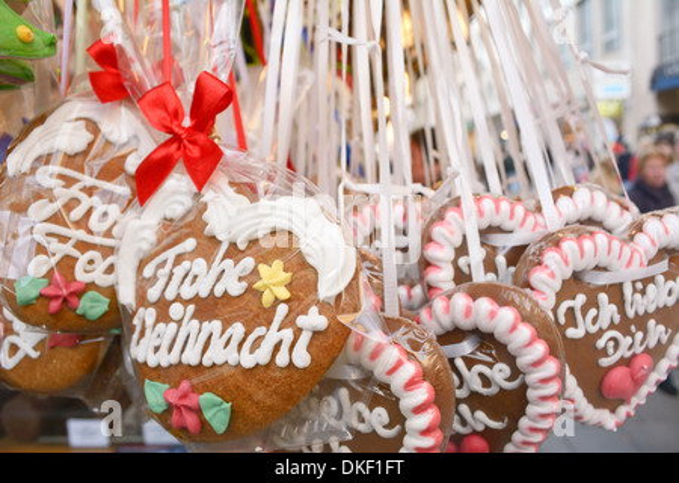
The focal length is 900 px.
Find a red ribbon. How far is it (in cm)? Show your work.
Position in the image: (181, 135)
Endpoints: (144, 204), (210, 74)
Apparent size = √((210 − 144)² + (204 − 74)²) = 146 px
Actual size ≈ 7.5 cm
Depth = focal length × actual size ÷ apparent size = 900 × 7.5 ÷ 146 = 46.2 cm
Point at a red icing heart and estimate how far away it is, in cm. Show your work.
Position in the image: (626, 378)
Endpoints: (604, 396), (652, 359)
Apparent size = √((652 − 604)² + (396 − 359)²) = 61 px
Actual size ≈ 3.5 cm
Depth = focal length × actual size ÷ apparent size = 900 × 3.5 ÷ 61 = 51.6 cm
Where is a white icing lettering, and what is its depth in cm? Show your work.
Position in the image: (221, 340)
Endpoints: (132, 340), (323, 329)
Apparent size = √((323 − 132)² + (340 − 329)²) = 191 px
Actual size ≈ 9.5 cm
Depth = focal length × actual size ÷ apparent size = 900 × 9.5 ÷ 191 = 44.8 cm
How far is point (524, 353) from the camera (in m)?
0.463
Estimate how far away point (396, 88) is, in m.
0.486
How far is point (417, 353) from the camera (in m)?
0.446
